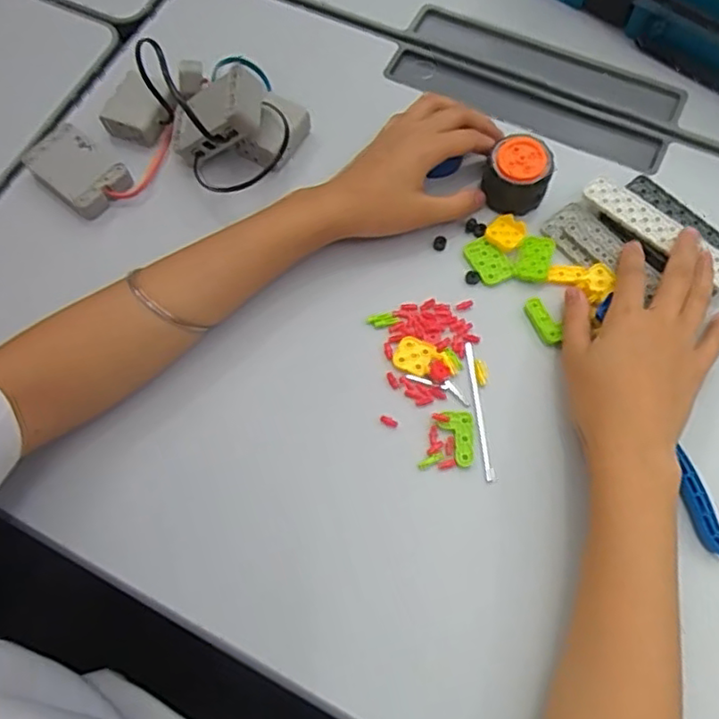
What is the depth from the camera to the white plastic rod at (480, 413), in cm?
43.3
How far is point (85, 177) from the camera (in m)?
0.493
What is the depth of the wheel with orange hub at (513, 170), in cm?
48.4
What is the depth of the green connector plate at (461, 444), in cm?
43.0
